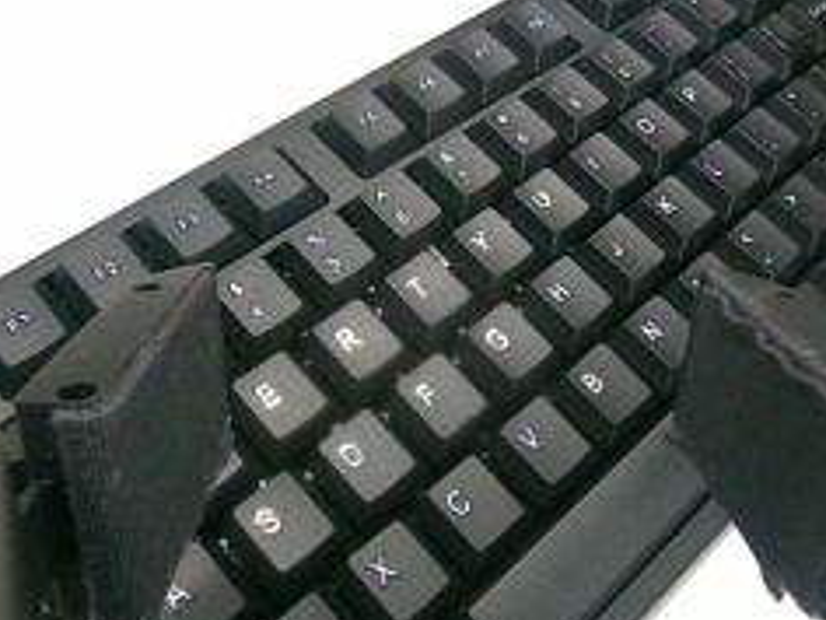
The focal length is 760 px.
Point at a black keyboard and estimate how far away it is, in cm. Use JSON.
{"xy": [663, 127], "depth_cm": 18.2}
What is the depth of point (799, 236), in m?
0.177
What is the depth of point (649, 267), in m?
0.164
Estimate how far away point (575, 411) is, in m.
0.150
